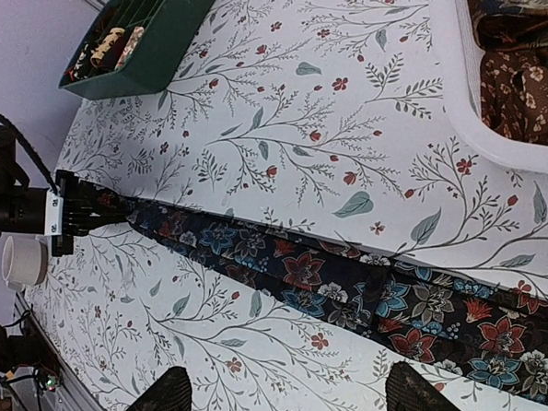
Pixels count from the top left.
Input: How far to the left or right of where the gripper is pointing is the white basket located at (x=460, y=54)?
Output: 95 mm to the right
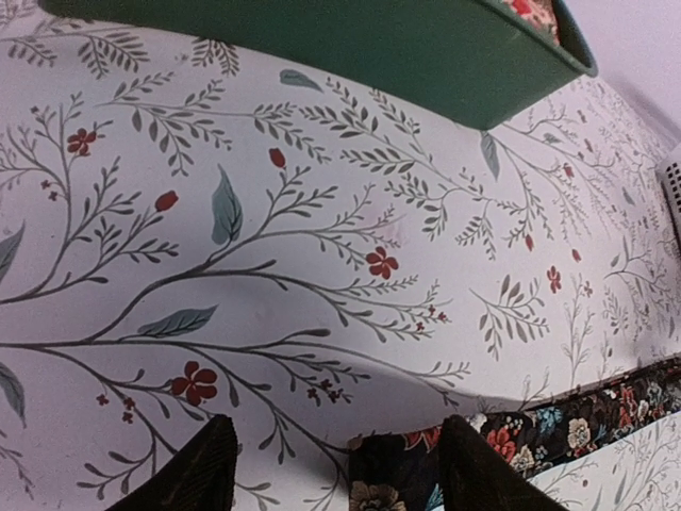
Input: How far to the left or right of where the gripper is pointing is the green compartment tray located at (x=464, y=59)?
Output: 59 mm to the right
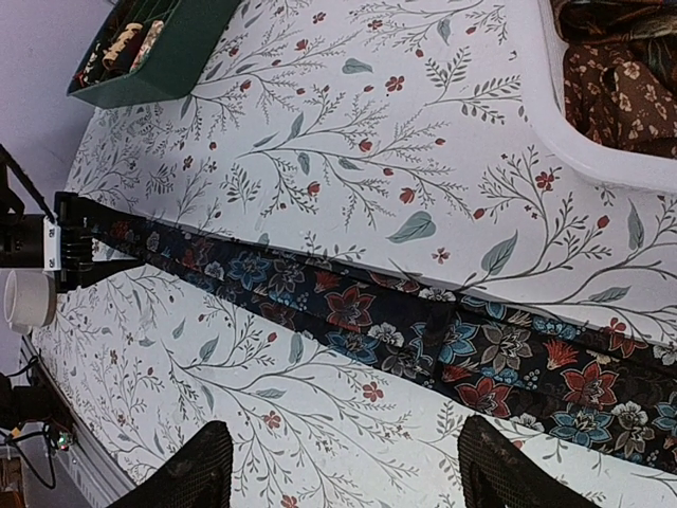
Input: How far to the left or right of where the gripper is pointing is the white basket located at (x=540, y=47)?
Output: 87 mm to the right
